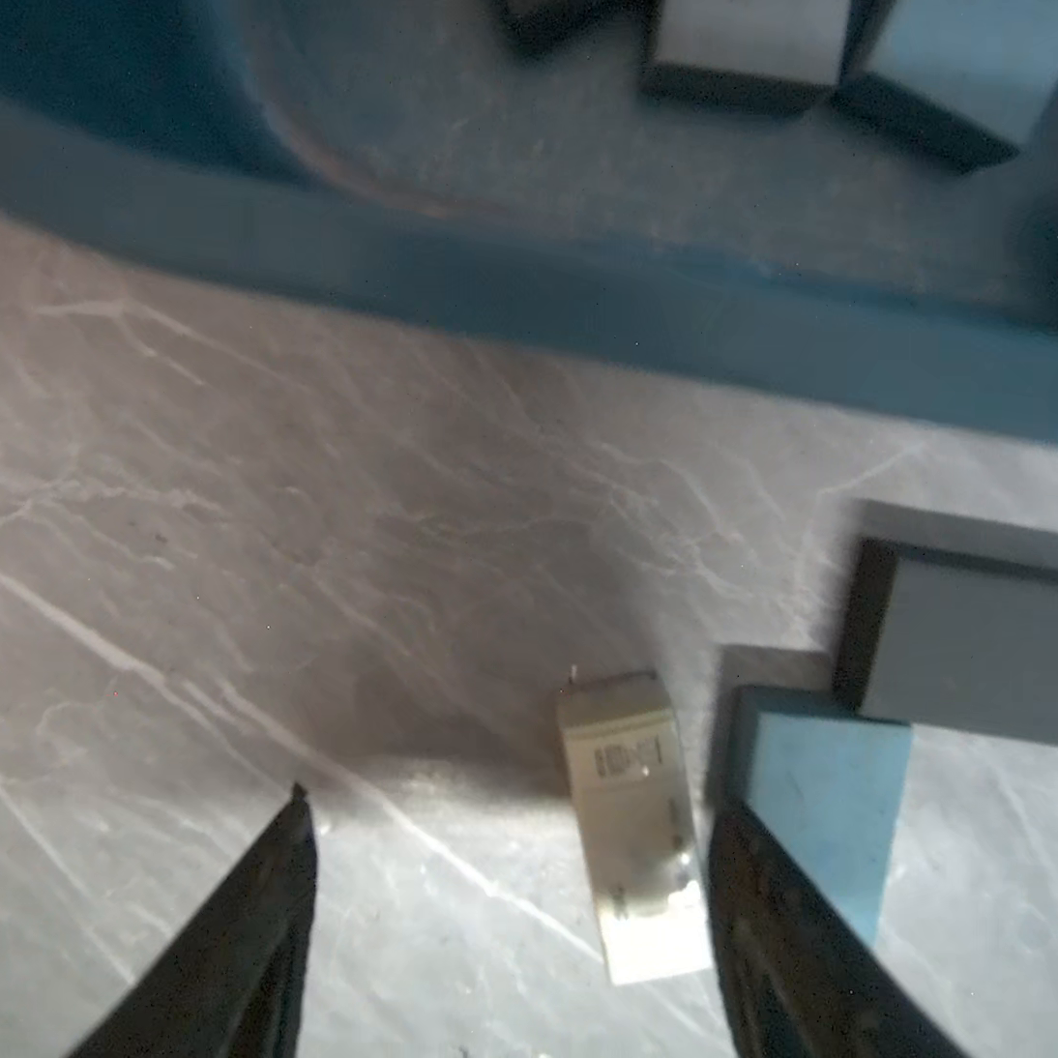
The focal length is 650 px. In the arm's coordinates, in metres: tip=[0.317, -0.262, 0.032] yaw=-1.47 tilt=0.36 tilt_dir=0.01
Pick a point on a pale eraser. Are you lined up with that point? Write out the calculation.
Pale eraser: at (635, 822)
Spot straight below the gripper: (515, 772)
Offset right in the image ≈ 0.018 m
Offset up in the image ≈ -0.002 m
Image right, in the arm's axes = (cos(yaw), sin(yaw)) = (cos(-1.47), sin(-1.47)) = (0.101, -0.995)
Image up, in the arm's axes = (-sin(yaw), cos(yaw)) = (0.995, 0.101)
Move = offset right × image right + offset up × image up = 0.018 × (0.101, -0.995) + (-0.002) × (0.995, 0.101) = (0.000, -0.018) m
New position = tip + move = (0.317, -0.262) + (0.000, -0.018) = (0.317, -0.280) m
Distance to move = √(0.000² + (-0.018)²) = 0.018 m
Lined up (within 0.02 m)? 0.018 < 0.02, so yes
